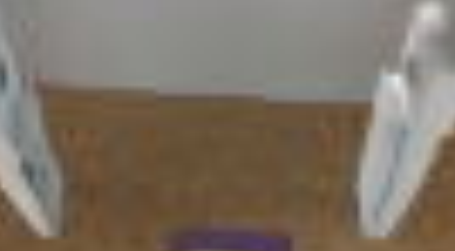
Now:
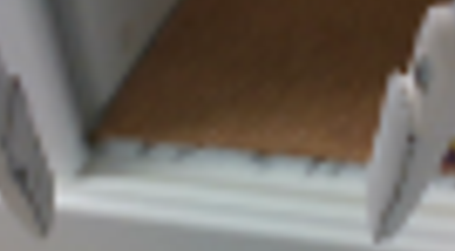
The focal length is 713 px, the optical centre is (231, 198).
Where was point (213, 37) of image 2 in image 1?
out of view
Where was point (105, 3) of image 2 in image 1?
out of view
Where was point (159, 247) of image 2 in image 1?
out of view
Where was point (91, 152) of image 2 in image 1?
out of view
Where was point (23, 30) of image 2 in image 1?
out of view
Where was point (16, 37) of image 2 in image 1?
out of view
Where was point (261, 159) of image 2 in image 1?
out of view
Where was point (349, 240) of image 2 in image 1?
out of view
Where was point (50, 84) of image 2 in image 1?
out of view
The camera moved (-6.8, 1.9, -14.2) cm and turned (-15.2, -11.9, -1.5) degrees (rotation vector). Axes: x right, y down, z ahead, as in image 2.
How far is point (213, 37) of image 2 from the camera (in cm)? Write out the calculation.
Match in image 1: out of view, so can't triangulate
Depth by eye ≈ 44.5 cm
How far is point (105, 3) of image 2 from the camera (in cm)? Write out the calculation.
Match in image 1: out of view, so can't triangulate
Depth by eye ≈ 37.6 cm
